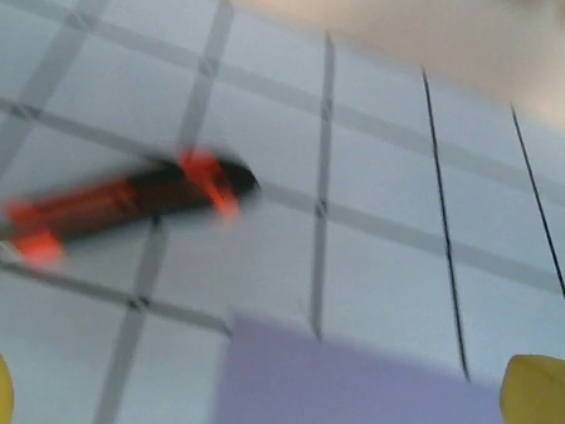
<question>At which pixel can you see a red-orange utility knife, and how far away, in centimeters? (Use "can't see it" if it's out of view.)</question>
<answer>(x=118, y=201), 26.5cm</answer>
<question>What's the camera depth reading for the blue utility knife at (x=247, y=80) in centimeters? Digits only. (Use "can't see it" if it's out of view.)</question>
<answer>can't see it</answer>
